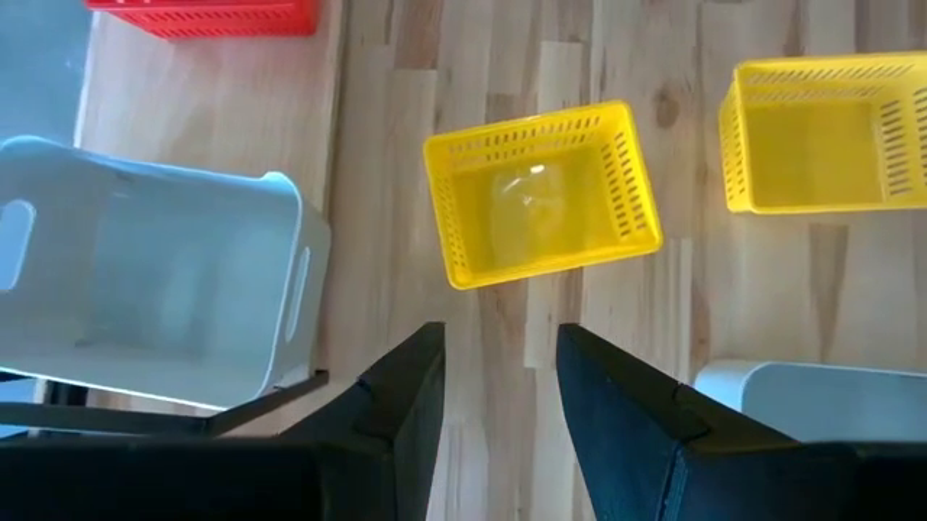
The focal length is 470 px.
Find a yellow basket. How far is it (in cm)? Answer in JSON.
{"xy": [821, 117], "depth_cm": 38.3}
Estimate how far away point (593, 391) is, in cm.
8.3
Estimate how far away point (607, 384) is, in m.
0.08
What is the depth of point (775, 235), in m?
0.38
